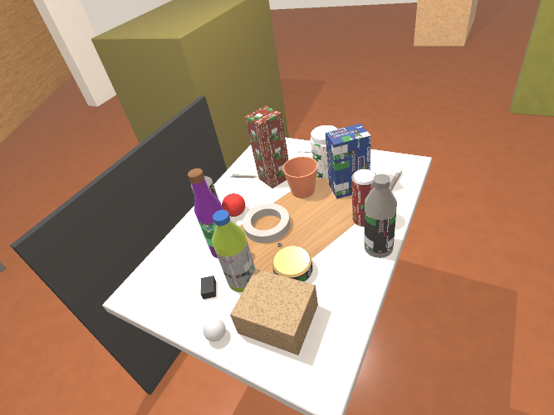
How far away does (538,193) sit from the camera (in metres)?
1.823

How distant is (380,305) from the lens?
711 mm

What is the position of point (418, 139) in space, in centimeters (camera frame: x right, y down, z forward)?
(88.7, -43.1, 231.3)

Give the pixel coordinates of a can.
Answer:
(360, 192)

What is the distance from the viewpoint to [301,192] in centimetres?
95.2

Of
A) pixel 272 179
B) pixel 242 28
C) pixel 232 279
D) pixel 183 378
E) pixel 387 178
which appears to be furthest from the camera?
pixel 242 28

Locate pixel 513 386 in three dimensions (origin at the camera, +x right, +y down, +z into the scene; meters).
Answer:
(0.766, 0.579, 1.221)

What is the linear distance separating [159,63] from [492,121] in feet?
6.641

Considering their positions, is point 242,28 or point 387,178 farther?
point 242,28

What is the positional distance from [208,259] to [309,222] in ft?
0.851

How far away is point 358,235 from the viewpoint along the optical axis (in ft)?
2.773

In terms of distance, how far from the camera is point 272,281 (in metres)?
0.700

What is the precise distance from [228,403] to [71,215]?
85.6cm

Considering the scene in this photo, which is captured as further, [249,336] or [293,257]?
[293,257]

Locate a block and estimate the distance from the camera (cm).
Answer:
(208, 287), 77.3 cm

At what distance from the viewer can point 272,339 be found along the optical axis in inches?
25.86

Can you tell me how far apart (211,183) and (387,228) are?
1.339ft

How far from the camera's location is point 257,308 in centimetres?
66.2

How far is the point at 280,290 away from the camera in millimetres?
682
